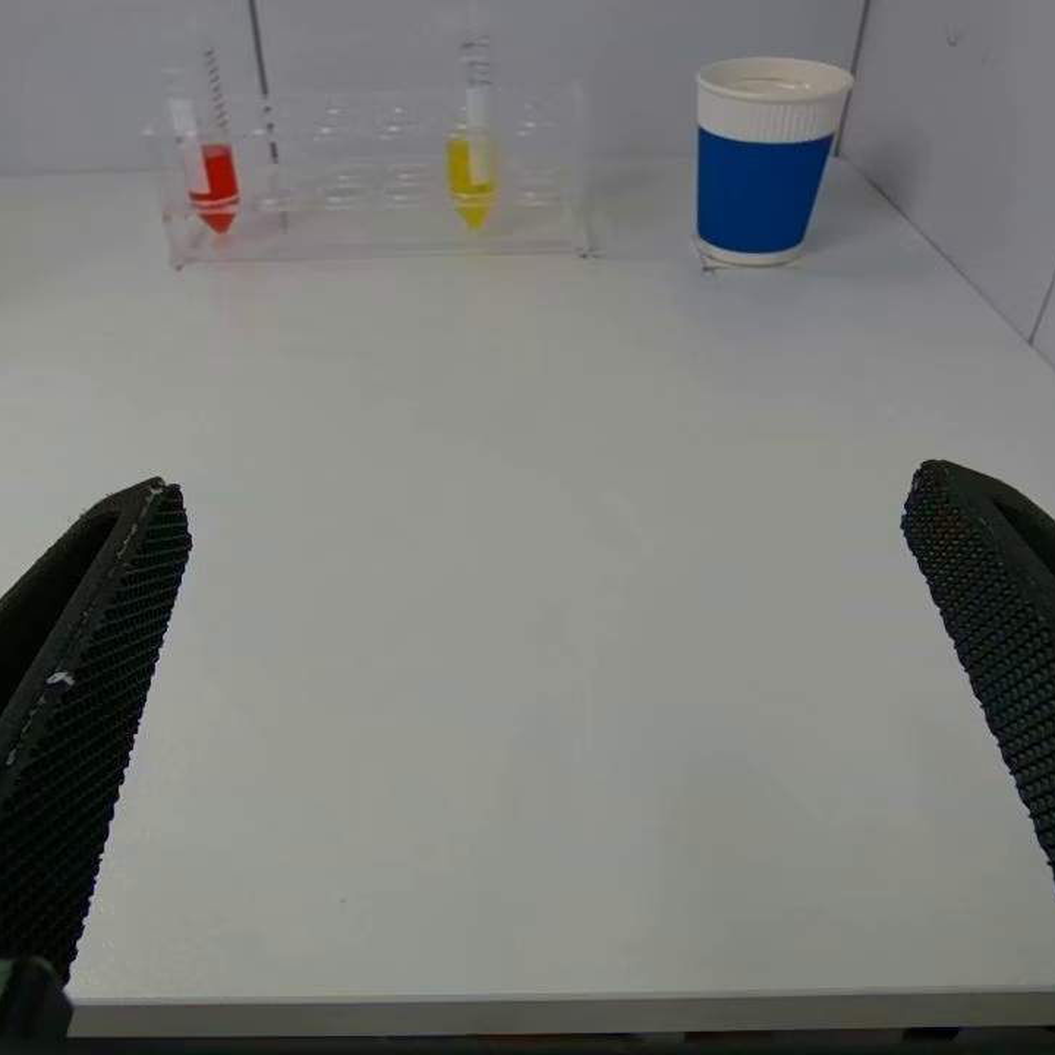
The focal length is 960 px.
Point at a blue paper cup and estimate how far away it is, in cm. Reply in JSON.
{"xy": [768, 97], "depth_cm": 45.6}
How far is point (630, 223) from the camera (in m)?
0.57
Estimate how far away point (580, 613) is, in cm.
30.8
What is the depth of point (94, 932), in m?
0.22
